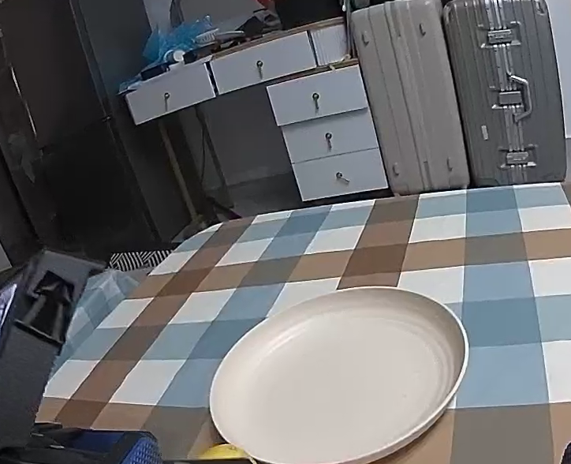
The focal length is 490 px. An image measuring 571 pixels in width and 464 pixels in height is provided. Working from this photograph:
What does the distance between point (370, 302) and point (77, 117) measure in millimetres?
2594

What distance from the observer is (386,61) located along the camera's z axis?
1.81 meters

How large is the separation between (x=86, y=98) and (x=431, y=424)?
2.68 meters

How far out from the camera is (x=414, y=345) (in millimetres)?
415

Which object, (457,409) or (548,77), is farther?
(548,77)

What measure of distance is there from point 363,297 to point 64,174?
9.280 feet

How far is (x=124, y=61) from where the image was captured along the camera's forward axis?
261.7cm

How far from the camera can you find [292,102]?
2.08 metres

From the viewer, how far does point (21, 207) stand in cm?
325.1

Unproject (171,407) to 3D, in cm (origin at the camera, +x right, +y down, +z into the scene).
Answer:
(-11.7, 16.9, 44.9)

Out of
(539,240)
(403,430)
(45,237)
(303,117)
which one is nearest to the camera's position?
(403,430)

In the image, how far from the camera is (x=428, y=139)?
1898 millimetres

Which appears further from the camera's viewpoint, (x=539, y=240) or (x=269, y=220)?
(x=269, y=220)

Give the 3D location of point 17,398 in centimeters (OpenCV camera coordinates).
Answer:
(-11.7, 6.5, 17.5)

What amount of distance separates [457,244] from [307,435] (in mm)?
323

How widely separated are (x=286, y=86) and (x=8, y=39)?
1.97 metres

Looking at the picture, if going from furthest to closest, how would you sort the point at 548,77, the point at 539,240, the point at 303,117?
the point at 303,117
the point at 548,77
the point at 539,240

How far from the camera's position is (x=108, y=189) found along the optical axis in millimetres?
2741

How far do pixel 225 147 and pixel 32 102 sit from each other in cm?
131.8

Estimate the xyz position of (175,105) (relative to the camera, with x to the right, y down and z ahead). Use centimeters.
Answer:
(-56.2, -64.3, 234.5)

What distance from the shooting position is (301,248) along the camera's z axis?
0.69 m

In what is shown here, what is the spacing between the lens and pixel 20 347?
0.599 feet

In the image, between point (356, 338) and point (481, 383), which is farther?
point (356, 338)
